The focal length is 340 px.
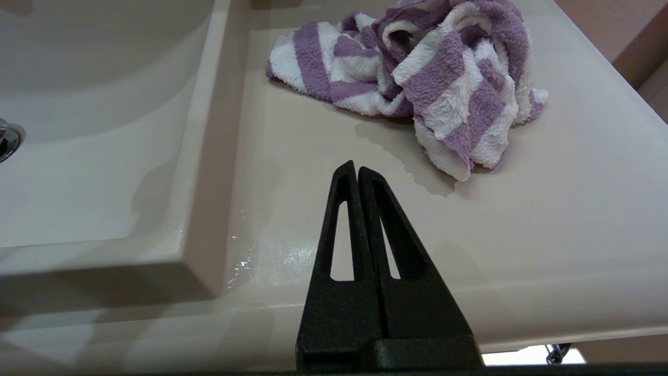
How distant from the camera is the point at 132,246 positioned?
176 millimetres

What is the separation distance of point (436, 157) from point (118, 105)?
363mm

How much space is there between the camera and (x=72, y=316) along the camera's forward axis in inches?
8.29

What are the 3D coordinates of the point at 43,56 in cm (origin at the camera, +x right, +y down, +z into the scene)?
(-34.5, -15.7, 39.3)

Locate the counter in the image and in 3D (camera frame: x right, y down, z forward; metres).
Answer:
(548, 208), at (0.154, 0.014, 0.242)

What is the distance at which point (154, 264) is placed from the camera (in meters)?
0.175

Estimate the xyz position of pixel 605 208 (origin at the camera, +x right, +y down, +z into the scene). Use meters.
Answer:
(0.195, 0.014, 0.240)

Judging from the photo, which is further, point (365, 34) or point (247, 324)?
point (365, 34)

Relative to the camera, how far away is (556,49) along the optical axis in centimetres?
33.8

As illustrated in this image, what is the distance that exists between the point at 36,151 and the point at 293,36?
1.010ft

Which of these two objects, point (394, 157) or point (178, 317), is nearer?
point (178, 317)

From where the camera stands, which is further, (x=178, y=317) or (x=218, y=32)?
(x=218, y=32)

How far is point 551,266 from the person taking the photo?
0.723ft

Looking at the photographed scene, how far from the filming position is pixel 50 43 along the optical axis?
0.385 metres

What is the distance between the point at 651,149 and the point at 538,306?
0.564 feet

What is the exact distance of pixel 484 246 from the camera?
229mm

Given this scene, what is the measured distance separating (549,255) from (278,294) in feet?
0.596

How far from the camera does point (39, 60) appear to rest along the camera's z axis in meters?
0.395
